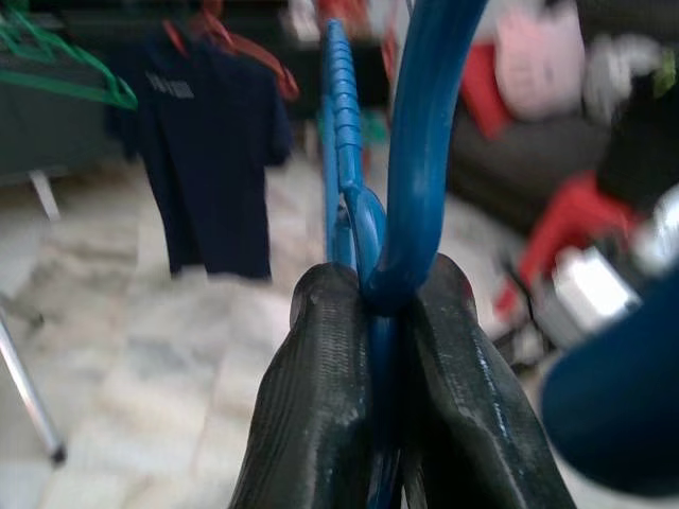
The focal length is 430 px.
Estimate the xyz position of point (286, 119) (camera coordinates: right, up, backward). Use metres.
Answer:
(-0.109, 0.268, -0.852)

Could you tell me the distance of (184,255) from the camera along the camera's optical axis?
1.094 metres

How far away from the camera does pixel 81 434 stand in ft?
3.075

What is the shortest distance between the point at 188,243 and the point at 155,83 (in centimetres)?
39.5

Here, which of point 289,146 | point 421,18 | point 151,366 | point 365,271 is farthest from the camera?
point 151,366

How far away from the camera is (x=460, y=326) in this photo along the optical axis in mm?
65

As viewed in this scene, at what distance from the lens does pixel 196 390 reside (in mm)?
1029

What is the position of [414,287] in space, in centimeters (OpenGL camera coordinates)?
(1.2, -0.6, -7.0)

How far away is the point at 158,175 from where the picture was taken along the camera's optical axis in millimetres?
943

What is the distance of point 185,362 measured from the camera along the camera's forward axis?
1.089 m

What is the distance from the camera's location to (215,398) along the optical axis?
39.92 inches

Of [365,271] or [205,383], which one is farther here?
[205,383]

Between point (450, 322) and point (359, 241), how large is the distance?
28mm

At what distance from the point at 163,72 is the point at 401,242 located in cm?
90.0

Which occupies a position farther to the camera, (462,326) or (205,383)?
(205,383)

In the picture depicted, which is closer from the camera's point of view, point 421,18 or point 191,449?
point 421,18

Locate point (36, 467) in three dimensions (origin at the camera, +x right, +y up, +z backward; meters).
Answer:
(-0.628, -0.439, -0.884)

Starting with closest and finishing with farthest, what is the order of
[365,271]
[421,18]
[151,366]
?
[421,18], [365,271], [151,366]

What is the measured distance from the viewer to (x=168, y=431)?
949mm

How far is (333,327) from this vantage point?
6.5cm

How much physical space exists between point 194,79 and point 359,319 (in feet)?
2.861

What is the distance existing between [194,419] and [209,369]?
0.133m

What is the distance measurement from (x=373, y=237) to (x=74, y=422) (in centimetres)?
112.3
